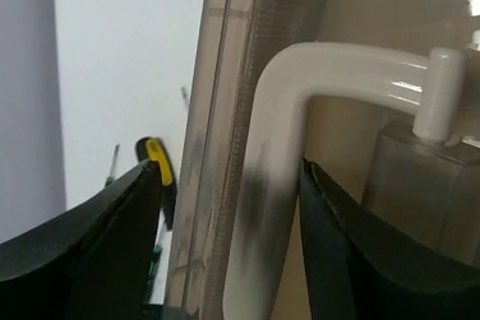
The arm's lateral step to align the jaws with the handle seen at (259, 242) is 0.9 centimeters to the right.
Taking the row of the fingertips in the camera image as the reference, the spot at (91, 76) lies above it.
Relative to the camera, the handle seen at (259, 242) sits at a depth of 15.1 centimeters.
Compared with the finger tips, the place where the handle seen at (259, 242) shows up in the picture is lower.
